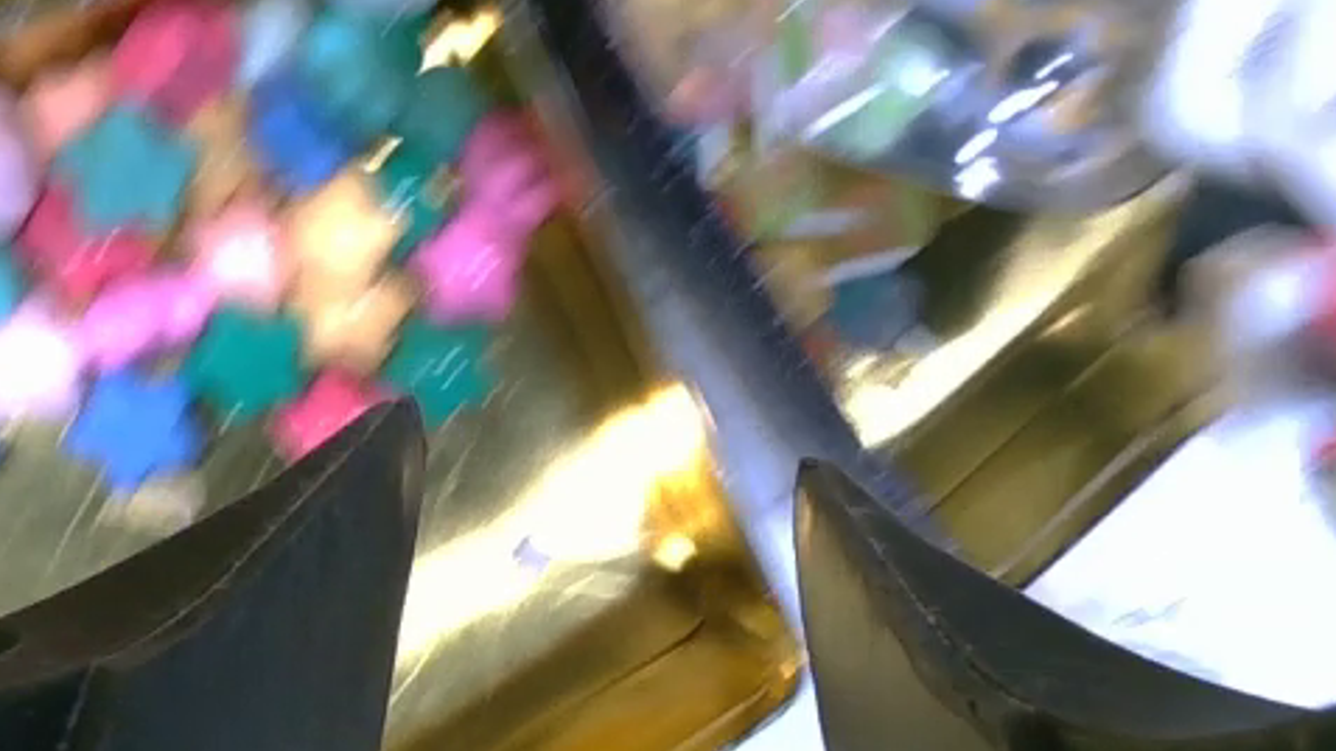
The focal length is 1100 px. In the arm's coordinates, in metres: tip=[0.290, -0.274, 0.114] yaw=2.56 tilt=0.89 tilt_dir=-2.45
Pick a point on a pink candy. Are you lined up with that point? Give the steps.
Pink candy: at (155, 309)
Where the gripper would land if lowered vertically: (469, 421)
Error right in the image ~ -0.061 m
Error up in the image ~ 0.024 m
Image right, in the arm's axes = (cos(yaw), sin(yaw)) = (cos(2.56), sin(2.56)) = (-0.836, 0.549)
Image up, in the arm's axes = (-sin(yaw), cos(yaw)) = (-0.549, -0.836)
Move = error right * image right + error up * image up = -0.061 * (-0.836, 0.549) + 0.024 * (-0.549, -0.836) = (0.038, -0.054) m
Target = tip + move = (0.290, -0.274) + (0.038, -0.054) = (0.328, -0.328) m
Distance to move = sqrt(0.038**2 + (-0.054)**2) = 0.066 m
Lined up (within 0.02 m)? 0.066 >= 0.02, so no
